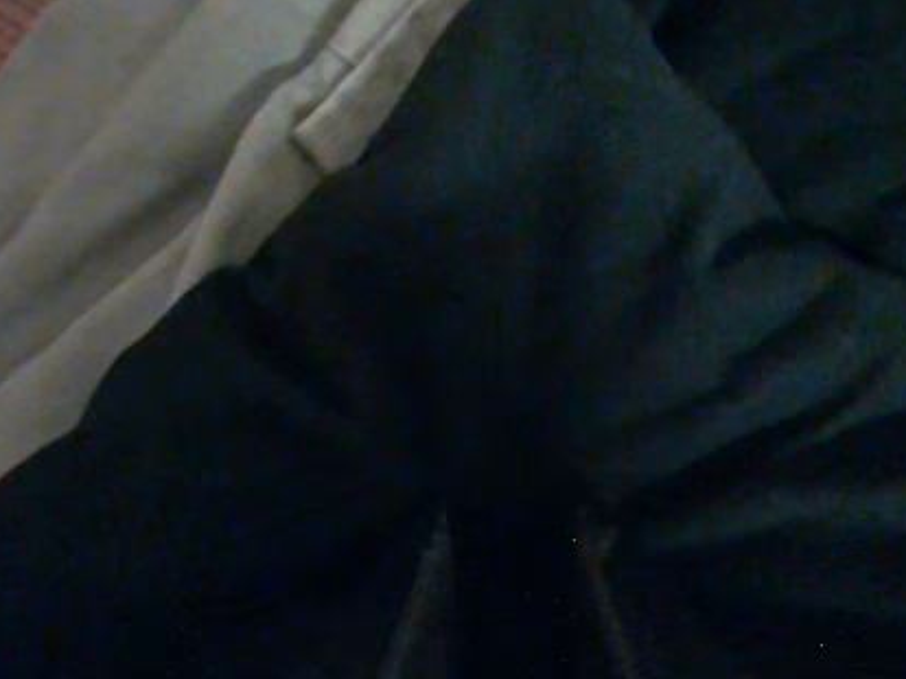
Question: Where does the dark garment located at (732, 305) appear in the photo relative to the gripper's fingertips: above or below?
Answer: The dark garment located at (732, 305) appears above the gripper's fingertips in the photo.

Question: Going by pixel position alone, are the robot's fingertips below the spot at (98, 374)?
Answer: Yes.

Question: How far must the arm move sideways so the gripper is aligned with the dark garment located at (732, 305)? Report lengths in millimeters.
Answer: Something like 36 mm to the right.

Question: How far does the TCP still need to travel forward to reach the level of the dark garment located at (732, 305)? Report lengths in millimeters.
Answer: 34 mm along the approach axis.

